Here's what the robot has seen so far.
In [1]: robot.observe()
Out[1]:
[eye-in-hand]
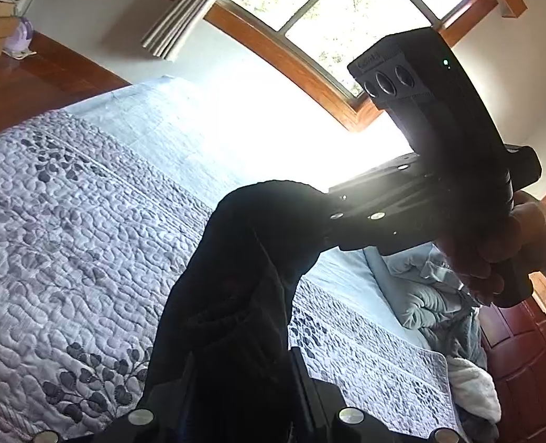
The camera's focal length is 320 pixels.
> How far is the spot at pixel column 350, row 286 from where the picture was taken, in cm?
106.1
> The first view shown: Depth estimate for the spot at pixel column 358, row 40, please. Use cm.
191.6
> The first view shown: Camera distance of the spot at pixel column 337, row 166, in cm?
223.5
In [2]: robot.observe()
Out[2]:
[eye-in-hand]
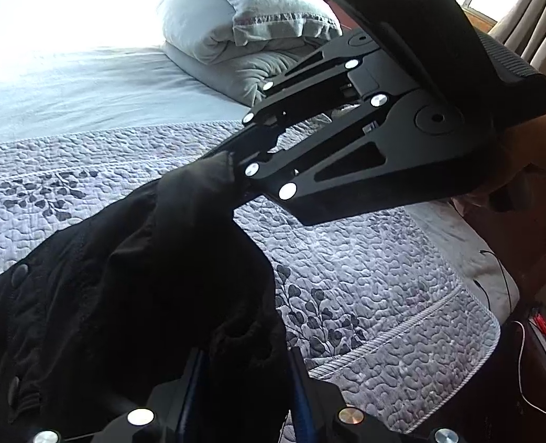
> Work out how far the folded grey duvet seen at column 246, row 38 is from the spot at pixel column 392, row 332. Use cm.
88.6
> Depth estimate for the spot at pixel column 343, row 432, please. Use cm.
6.7
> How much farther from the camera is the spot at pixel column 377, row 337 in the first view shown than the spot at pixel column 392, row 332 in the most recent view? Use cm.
41.5
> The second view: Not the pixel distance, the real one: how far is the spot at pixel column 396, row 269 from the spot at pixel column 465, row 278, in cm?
27.6
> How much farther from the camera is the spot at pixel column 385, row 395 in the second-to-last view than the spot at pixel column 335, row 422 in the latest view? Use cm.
62.5
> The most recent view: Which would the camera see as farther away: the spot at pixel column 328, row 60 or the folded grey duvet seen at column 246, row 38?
folded grey duvet seen at column 246, row 38
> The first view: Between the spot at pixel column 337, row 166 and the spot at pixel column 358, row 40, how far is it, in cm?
94.8
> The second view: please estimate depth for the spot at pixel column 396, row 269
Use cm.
60.6
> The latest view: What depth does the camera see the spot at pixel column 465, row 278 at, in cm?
71.3
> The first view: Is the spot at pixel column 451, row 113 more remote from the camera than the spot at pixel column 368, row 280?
No.
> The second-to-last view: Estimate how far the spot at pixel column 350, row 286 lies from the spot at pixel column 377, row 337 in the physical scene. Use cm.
21.2
